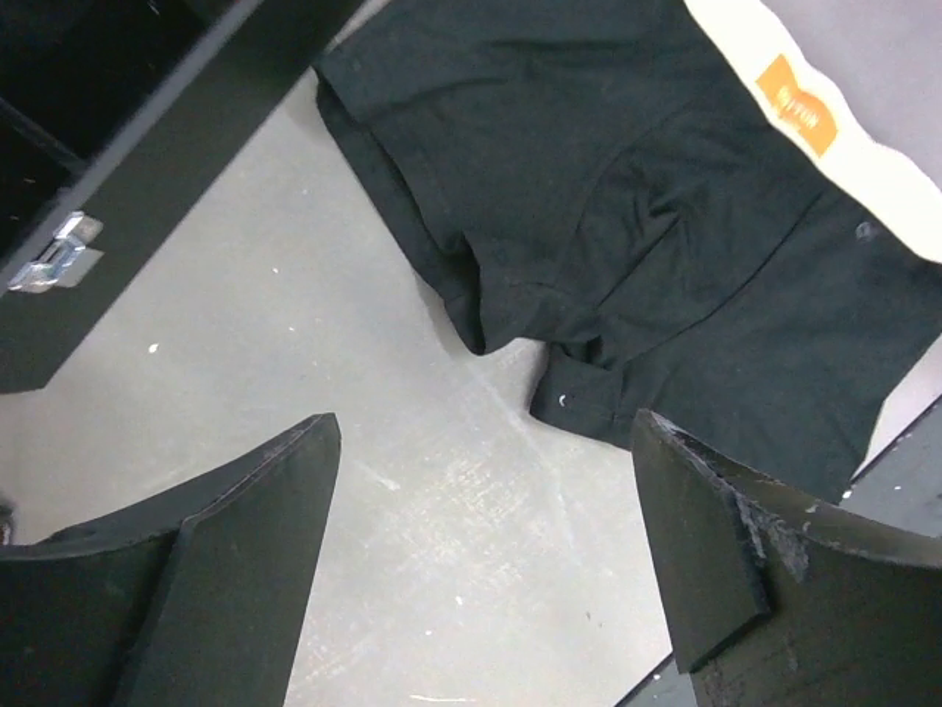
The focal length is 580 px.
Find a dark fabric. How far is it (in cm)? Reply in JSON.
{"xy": [618, 193], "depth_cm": 28.8}
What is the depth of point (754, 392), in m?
0.308
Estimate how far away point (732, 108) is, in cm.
29.8
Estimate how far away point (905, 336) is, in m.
0.325
